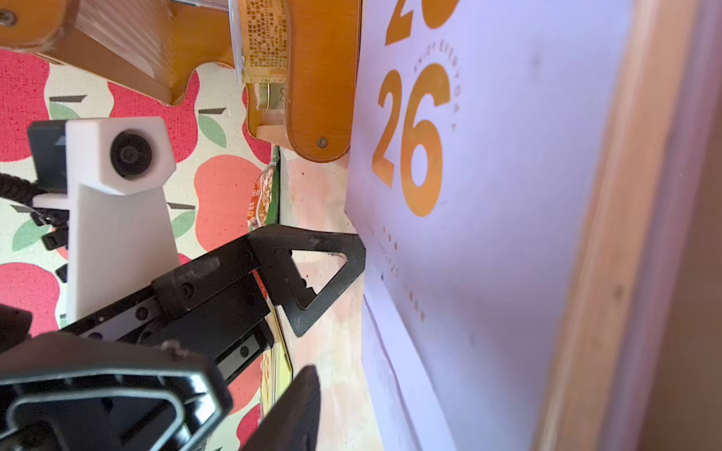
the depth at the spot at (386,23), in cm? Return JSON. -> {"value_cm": 15.4}
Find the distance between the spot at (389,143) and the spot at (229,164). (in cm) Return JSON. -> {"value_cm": 64.9}
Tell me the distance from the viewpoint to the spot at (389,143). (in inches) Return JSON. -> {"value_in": 5.6}
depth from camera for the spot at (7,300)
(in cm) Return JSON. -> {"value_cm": 67.7}
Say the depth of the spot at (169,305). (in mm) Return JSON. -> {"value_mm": 172}
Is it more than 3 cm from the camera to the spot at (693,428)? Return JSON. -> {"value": true}
